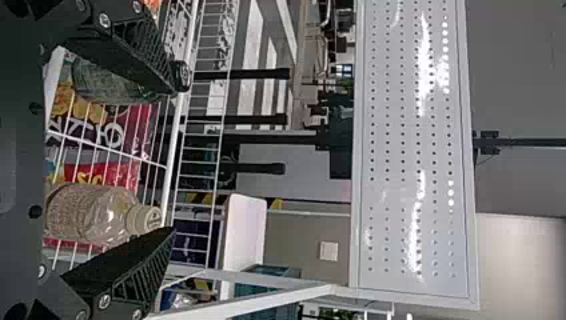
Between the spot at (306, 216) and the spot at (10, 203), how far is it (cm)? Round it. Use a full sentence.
The real-world distance between the spot at (10, 203) and the spot at (306, 216) is approximately 208 centimetres.
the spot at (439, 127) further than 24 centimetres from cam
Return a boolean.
True
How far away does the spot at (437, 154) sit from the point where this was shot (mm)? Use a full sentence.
From the viewpoint of this photo, the spot at (437, 154) is 471 millimetres away.
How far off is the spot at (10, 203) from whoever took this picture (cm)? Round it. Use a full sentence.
The distance between the lens and the spot at (10, 203) is 8 centimetres.
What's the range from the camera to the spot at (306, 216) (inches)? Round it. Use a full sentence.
The distance between the lens and the spot at (306, 216) is 83 inches.
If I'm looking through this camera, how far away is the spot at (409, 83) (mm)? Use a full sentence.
Measured from the camera, the spot at (409, 83) is 507 millimetres away.
